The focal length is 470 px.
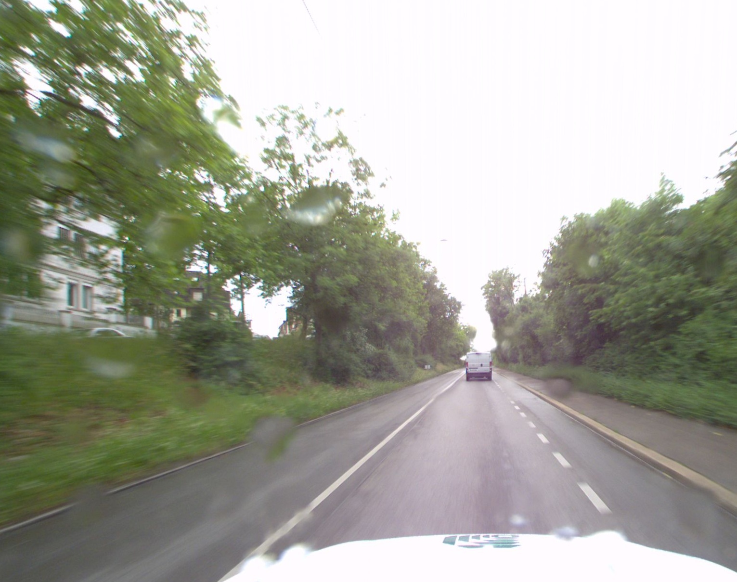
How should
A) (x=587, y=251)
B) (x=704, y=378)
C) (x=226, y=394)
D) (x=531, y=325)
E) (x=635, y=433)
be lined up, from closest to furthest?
(x=635, y=433) < (x=704, y=378) < (x=226, y=394) < (x=587, y=251) < (x=531, y=325)

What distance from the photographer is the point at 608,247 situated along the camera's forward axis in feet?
45.8

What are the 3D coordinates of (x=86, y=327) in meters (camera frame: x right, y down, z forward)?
(-7.06, 1.06, 14.17)

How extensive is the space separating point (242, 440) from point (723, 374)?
10.4 m

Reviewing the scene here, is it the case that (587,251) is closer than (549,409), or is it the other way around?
(549,409)

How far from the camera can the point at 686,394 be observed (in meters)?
7.92

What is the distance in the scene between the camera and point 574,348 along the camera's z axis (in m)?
21.3

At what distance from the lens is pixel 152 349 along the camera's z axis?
15279mm

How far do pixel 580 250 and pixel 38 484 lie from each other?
50.8 feet

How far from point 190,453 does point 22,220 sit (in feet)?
14.2

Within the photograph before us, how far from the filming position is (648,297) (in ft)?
37.9

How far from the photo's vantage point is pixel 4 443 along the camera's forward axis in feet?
27.0

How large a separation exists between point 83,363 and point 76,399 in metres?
1.35

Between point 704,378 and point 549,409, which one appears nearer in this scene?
point 704,378

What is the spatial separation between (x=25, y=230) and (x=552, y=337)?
24.9 metres

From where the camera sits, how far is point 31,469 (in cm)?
690

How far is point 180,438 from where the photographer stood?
381 inches

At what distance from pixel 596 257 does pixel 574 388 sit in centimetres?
561

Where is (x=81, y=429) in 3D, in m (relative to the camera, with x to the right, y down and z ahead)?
(-4.76, 2.41, 9.09)

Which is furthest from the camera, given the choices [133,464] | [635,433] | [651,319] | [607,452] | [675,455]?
[651,319]

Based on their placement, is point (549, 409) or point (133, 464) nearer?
point (133, 464)

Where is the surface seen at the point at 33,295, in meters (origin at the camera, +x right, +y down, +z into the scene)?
(-4.41, 0.15, 7.68)

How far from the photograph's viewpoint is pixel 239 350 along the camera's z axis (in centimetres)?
1682
